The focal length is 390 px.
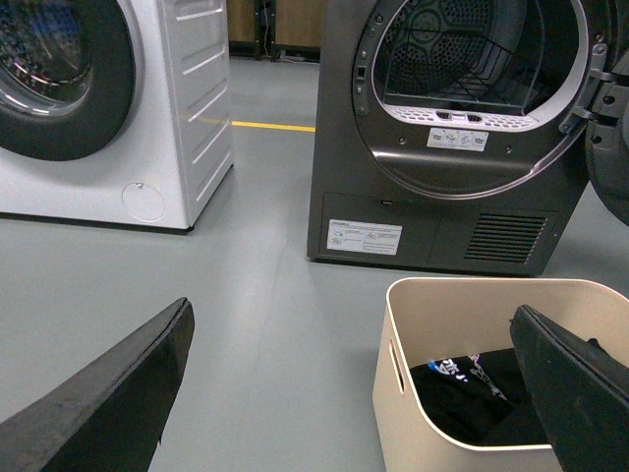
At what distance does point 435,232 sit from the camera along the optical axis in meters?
0.93

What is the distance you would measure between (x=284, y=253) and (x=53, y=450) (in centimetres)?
95.8

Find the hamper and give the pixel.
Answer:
(490, 301)

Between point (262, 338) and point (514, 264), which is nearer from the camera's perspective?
point (262, 338)

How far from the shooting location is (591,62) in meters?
0.72

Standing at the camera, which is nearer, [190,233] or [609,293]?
[609,293]

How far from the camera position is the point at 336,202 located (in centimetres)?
90.7

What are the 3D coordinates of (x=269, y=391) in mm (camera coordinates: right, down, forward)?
(-74, 250, 652)

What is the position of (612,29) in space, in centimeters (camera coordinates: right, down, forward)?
(53.2, -37.9, 69.4)

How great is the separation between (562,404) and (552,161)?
2.916ft

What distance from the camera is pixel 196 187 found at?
3.449 feet

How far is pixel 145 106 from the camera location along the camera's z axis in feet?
2.89

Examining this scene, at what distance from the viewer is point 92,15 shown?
0.77 m

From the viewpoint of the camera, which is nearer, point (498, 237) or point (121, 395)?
point (121, 395)

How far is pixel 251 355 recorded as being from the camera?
2.365ft

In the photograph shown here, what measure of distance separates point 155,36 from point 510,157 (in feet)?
2.58

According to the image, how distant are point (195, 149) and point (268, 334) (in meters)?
0.53

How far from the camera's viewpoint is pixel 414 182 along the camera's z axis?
33.98 inches
